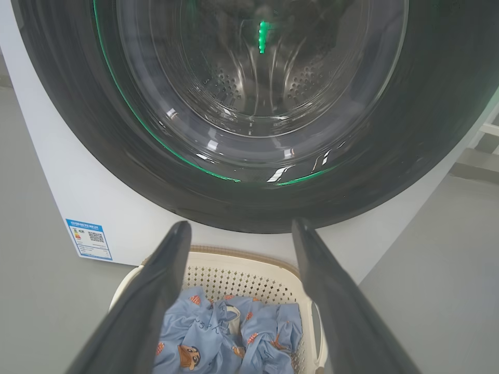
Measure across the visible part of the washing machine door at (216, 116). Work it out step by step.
True size ≈ 44.6 cm
Edge pixels: (62, 116), (478, 116)
Apparent size = 478 - 62 = 416 px
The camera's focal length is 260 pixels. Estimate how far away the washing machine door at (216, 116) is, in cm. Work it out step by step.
Distance = focal length · true size / apparent size = 260 · 44.6 / 416 = 27.9 cm
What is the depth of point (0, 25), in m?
0.265
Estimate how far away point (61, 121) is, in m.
0.326
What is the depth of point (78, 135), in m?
0.311
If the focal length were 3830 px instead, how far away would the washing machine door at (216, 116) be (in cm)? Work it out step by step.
Distance = focal length · true size / apparent size = 3830 · 44.6 / 416 = 410.6 cm
